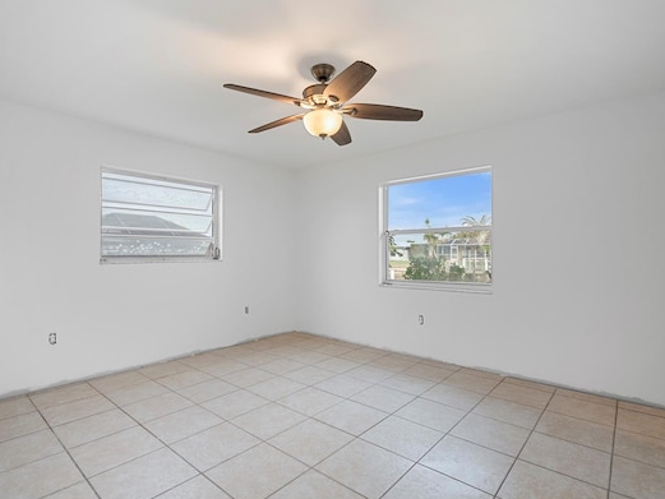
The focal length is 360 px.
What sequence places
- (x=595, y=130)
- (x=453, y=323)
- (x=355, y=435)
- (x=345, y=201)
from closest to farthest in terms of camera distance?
(x=355, y=435) → (x=595, y=130) → (x=453, y=323) → (x=345, y=201)

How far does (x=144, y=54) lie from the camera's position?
2331 millimetres

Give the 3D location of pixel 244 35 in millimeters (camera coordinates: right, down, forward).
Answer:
(-512, -1247, 2105)

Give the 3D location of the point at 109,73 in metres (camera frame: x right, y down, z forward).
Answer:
(-1.59, -1.26, 2.59)

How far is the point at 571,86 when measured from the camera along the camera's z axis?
2.76 m

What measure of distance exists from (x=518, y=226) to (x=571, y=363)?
1.30 metres

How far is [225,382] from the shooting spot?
3448 mm

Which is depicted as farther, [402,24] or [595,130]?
[595,130]

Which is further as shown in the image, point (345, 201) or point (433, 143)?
point (345, 201)

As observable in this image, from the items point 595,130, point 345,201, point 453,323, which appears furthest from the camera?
point 345,201

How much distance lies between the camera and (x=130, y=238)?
3.92 m

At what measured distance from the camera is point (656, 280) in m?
2.84

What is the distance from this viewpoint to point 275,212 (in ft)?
17.5

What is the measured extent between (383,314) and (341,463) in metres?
2.54

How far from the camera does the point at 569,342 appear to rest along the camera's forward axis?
322cm

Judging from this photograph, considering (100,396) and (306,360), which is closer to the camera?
(100,396)

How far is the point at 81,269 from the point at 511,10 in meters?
3.99

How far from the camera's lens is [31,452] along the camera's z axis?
2.25 meters

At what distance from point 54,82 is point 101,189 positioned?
1.16 metres

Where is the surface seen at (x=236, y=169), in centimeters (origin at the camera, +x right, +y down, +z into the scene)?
(-127, -107, 483)

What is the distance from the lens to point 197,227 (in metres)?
4.52

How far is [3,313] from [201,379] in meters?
1.72

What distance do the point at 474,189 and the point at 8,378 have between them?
4.69 m
